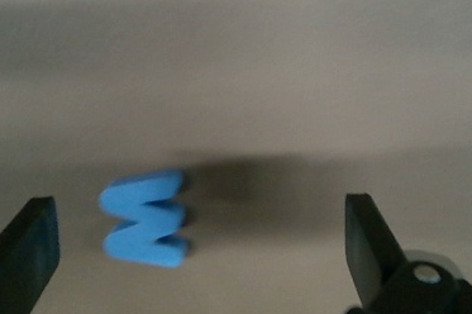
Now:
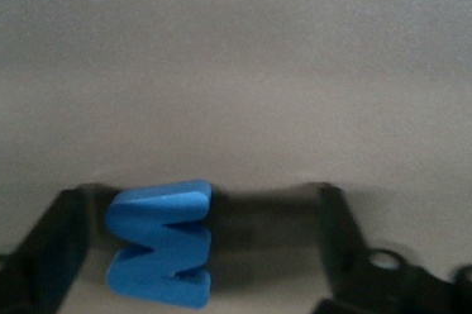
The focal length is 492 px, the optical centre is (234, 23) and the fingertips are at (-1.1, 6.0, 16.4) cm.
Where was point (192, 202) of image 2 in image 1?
[164, 185]
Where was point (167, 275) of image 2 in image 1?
[150, 241]
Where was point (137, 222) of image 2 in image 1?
[122, 201]
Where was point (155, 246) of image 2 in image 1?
[137, 219]
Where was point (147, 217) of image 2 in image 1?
[130, 197]
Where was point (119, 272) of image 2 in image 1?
[110, 242]
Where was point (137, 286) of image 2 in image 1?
[126, 251]
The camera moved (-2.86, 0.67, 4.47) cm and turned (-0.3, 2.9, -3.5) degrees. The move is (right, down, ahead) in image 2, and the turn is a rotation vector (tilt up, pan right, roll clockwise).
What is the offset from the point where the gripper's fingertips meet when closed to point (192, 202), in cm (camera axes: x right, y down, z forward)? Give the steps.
Match in image 1: (164, 185)
Lens distortion: small
Corrected for the turn = (164, 185) rotated by (0.3, -2.9, 3.5) degrees = (129, 178)
Disparity in x = 129 - 192 = -63 px
Pixels from centre = 129 - 234 = -105 px
Depth = (focal length · move right - pixels from centre · move ahead) / disparity = (492 · (-2.86) - (-105) · 4.47) / (-63) = (-1407.12 - (-469.35)) / (-63) = -937.77 / (-63) = 14.9 cm
Right of the camera = (x - centre x) · depth / focal length = (192 - 234) · 14.9 / 492 = -1.3 cm
Down from the camera = (y - centre y) · depth / focal length = (202 - 23) · 14.9 / 492 = 5.4 cm
Offset = (right, down, depth) - fingertips = (-1.3, 5.4, 14.9) - (-1.1, 6.0, 16.4) = (-0.2, -0.6, -1.5) cm
Between the fingers? yes
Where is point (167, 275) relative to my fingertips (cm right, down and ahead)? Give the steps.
Match in image 1: (150, 241)
Lens distortion: small
Corrected for the turn = (150, 241) rotated by (0.3, -2.9, 3.5) degrees = (111, 234)
Disparity in x = 111 - 167 = -56 px
Pixels from centre = 111 - 234 = -123 px
Depth = (focal length · move right - pixels from centre · move ahead) / disparity = (492 · (-2.86) - (-123) · 4.47) / (-56) = (-1407.12 - (-549.81)) / (-56) = -857.31 / (-56) = 15.3 cm
Right of the camera = (x - centre x) · depth / focal length = (167 - 234) · 15.3 / 492 = -2.1 cm
Down from the camera = (y - centre y) · depth / focal length = (275 - 23) · 15.3 / 492 = 7.8 cm
Offset = (right, down, depth) - fingertips = (-2.1, 7.8, 15.3) - (-1.1, 6.0, 16.4) = (-1.0, 1.8, -1.1) cm
Between the fingers? no
